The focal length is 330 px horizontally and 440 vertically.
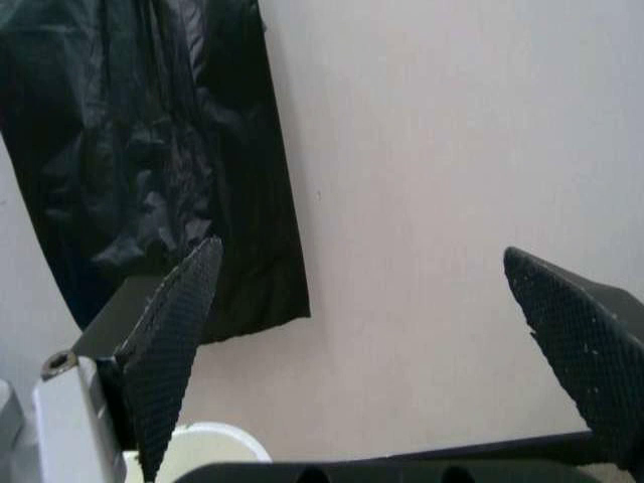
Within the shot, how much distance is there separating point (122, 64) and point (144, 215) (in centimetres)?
14.2

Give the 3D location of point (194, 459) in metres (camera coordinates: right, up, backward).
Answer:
(-0.153, -0.201, -0.406)

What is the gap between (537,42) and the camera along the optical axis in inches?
17.74

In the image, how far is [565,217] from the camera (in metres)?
0.507

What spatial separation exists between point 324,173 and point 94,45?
12.37 inches

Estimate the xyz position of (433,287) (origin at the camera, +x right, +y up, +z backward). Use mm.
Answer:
(191, -53, -538)

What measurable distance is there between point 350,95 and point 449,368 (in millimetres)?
388

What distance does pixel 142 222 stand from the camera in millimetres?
420

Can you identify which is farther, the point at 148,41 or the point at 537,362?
the point at 537,362

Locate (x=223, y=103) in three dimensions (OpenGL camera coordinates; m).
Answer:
(-0.112, 0.127, -0.392)

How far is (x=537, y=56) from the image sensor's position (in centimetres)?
45.5

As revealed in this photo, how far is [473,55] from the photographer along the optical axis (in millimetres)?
456

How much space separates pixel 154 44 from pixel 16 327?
46.9cm

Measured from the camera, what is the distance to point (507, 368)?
572mm

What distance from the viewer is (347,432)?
607mm

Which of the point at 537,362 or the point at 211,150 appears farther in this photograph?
the point at 537,362

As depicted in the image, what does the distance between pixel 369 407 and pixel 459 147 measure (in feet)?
1.202

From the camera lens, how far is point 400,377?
578 millimetres

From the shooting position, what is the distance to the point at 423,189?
0.501 metres

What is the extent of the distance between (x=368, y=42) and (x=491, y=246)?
0.304 meters
